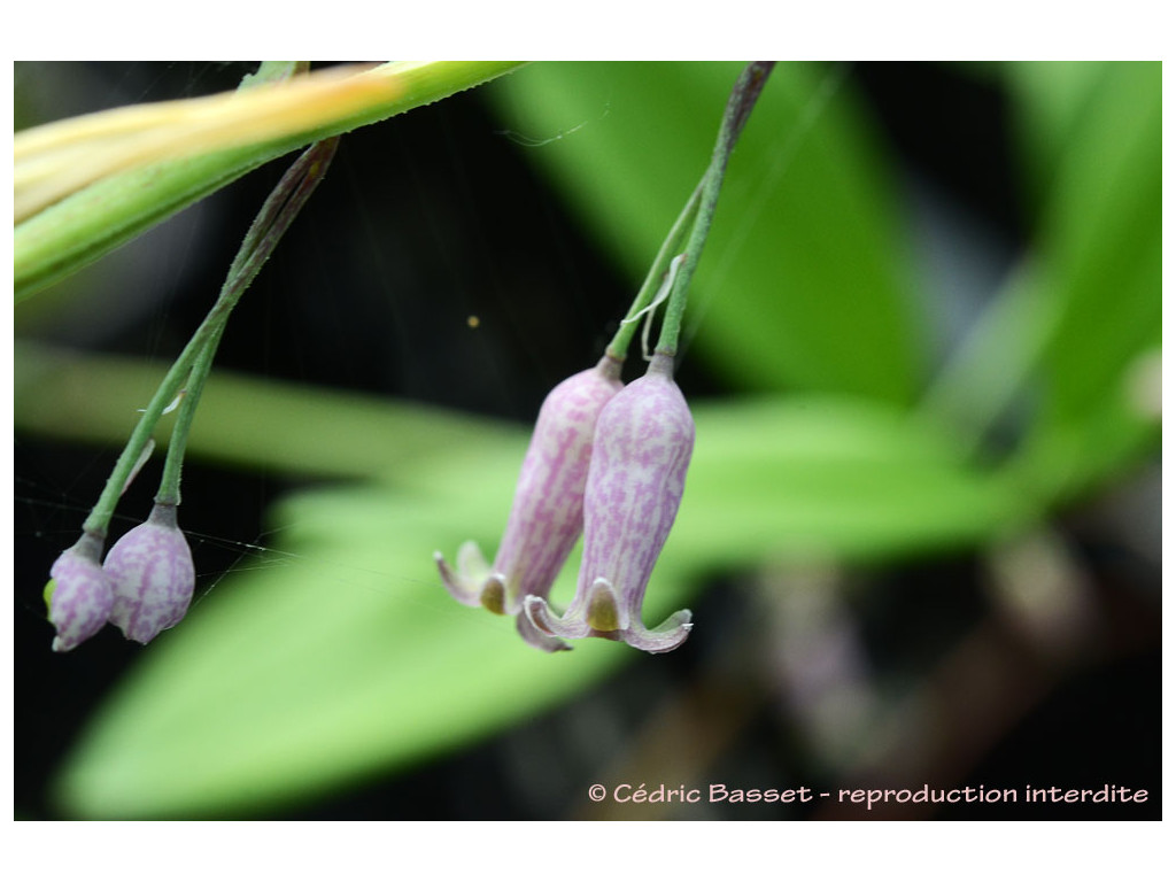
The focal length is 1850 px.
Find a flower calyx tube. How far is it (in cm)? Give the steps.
Location: (628, 515)
Opposite edges: (602, 636), (664, 354)
Size in pixels = sqrt((664 - 602)^2 + (636 - 354)^2) = 289 px
Real size: about 1.7 cm
Depth = focal length * real size / size in pixels = 1850 * 1.7 / 289 = 10.9 cm
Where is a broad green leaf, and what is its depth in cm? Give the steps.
Location: (453, 667)
Opposite edges: (64, 766), (946, 448)
Size in pixels = sqrt((946 - 64)^2 + (766 - 448)^2) = 938 px
Real size: about 9.2 cm
Depth = focal length * real size / size in pixels = 1850 * 9.2 / 938 = 18.1 cm
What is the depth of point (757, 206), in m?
0.20
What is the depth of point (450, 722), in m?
0.18
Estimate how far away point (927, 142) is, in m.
0.23
